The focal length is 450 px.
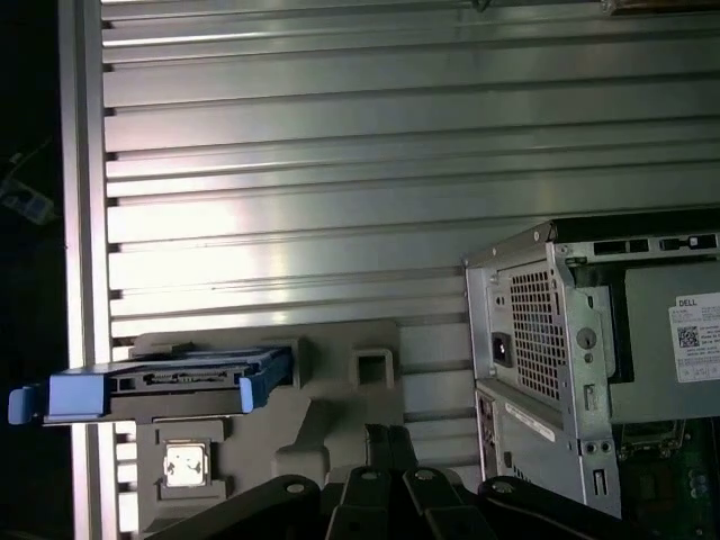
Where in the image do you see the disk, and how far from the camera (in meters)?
(168, 383), 0.216 meters

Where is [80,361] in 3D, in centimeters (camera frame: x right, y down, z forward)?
(-23.2, 7.1, 36.6)

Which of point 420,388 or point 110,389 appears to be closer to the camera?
point 110,389

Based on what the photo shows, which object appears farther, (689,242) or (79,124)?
(79,124)

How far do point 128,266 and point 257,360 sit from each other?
0.644 feet

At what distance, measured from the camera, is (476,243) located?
38.0 centimetres

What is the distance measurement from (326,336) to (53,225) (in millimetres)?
1159

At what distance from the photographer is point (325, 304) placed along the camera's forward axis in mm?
374

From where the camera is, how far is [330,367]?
1.198ft

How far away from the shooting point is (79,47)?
0.38 m

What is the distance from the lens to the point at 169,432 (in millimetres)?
348

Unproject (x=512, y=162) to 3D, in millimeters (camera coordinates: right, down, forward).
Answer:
(133, -99, 386)

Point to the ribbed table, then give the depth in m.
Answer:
(338, 168), 0.382 m

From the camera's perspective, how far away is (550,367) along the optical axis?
0.25m

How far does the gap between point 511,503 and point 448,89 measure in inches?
14.28

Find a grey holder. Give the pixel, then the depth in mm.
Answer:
(338,395), 364 mm

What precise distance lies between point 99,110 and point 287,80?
0.538ft

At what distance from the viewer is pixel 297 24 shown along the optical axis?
1.281ft

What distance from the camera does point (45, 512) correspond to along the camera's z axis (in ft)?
3.78
